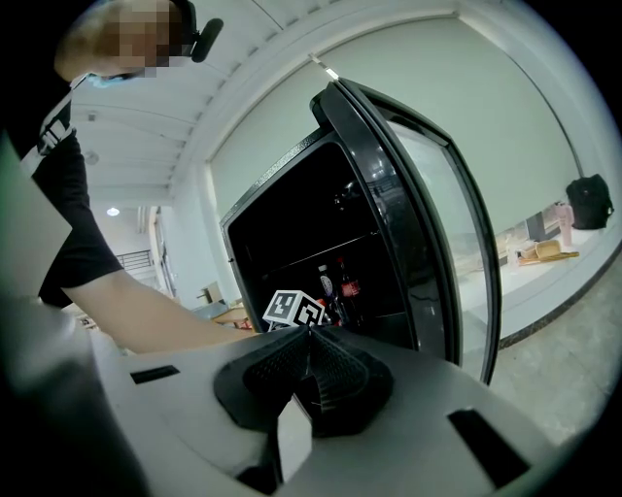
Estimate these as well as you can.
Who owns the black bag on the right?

Can't tell from the photo

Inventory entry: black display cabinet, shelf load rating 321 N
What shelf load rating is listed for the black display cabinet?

The listed shelf load rating is 321 N.

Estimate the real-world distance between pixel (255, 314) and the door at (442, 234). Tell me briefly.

roughly 37.7 centimeters

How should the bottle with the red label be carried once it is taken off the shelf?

Upright, with a firm grip

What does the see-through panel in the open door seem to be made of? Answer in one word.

Glass

